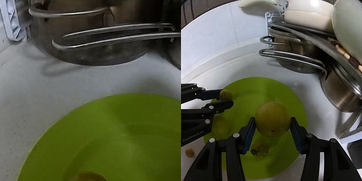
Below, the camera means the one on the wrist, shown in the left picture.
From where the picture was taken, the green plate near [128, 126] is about 19 centimetres away.
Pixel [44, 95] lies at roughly 23 centimetres from the camera.
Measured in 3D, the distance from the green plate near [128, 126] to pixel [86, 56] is 11 centimetres.
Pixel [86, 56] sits 26 centimetres from the camera.
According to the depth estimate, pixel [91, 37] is 20 centimetres from the camera.
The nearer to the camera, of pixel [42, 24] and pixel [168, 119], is pixel [168, 119].
